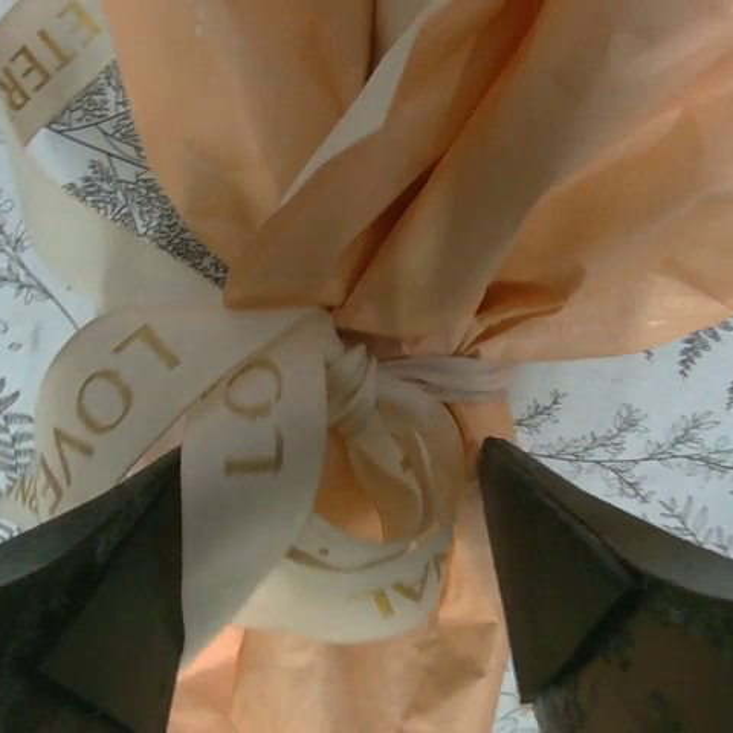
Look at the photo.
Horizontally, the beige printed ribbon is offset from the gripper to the left.
